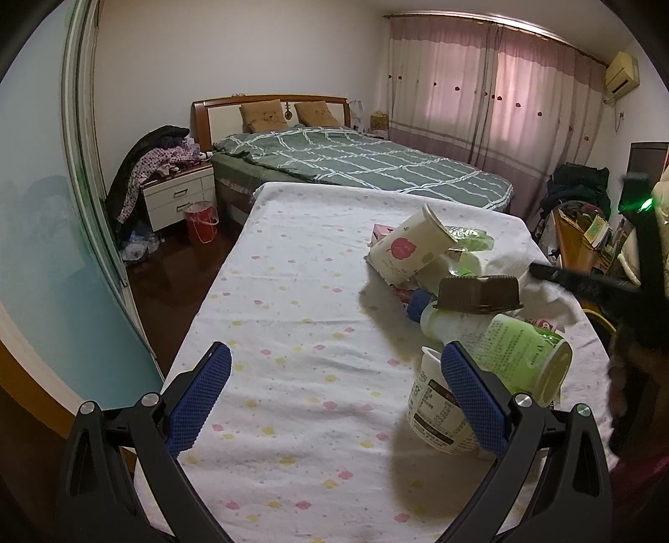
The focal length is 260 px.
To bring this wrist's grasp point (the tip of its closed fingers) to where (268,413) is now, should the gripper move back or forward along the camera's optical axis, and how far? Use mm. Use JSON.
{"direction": "forward", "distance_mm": 52}

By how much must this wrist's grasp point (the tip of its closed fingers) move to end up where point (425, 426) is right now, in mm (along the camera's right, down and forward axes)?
(63, 67, 12)

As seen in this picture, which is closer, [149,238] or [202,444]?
[202,444]

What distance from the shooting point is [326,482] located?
0.463 feet

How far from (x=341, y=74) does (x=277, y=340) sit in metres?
3.43

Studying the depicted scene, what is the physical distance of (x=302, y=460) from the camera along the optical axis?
0.15 meters

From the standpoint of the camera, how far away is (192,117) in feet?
5.55

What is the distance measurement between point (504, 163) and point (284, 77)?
264.5 centimetres

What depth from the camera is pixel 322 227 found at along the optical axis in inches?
16.87

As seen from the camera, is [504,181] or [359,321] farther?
[504,181]

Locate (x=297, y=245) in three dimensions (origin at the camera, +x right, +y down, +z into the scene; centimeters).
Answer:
(-5.1, -4.4, 37.9)

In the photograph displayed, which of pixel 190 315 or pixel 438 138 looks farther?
pixel 438 138

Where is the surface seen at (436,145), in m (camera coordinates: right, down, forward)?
(1.357, -1.688, 2.834)

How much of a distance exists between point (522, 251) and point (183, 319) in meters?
1.43

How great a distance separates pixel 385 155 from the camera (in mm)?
1916

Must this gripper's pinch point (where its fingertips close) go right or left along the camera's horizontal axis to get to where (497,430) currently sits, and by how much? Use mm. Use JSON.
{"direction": "right", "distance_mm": 53}

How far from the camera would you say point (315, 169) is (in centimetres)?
133.6

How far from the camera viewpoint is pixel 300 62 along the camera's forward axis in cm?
207.6

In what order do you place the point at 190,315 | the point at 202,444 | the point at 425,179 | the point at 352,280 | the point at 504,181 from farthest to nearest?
the point at 504,181 → the point at 425,179 → the point at 190,315 → the point at 352,280 → the point at 202,444

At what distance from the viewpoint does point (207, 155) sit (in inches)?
70.89

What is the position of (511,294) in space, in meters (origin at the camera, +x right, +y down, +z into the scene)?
(0.149, 0.016, 0.176)

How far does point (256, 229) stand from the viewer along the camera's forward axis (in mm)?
409

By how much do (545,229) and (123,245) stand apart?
11.289 feet

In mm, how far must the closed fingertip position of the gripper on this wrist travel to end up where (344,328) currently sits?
134

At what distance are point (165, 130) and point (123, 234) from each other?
853mm

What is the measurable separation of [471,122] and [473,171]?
1.15m

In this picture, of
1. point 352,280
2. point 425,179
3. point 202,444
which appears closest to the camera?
point 202,444
